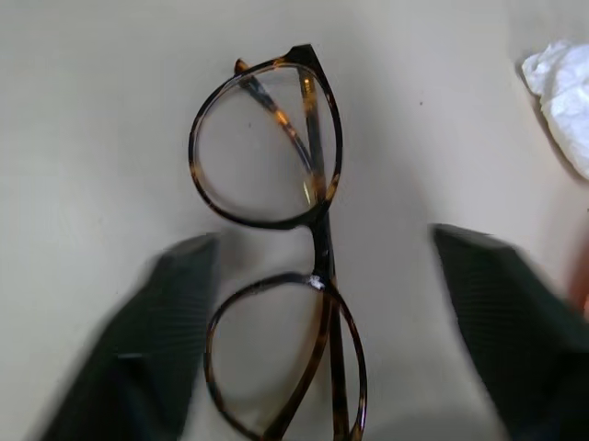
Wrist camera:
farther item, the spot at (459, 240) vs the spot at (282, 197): The spot at (282, 197).
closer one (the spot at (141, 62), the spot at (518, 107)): The spot at (141, 62).
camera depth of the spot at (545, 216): 17.6 cm.
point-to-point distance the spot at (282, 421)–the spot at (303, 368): 1.7 cm.
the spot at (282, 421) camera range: 11.4 cm.
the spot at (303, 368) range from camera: 11.9 cm.
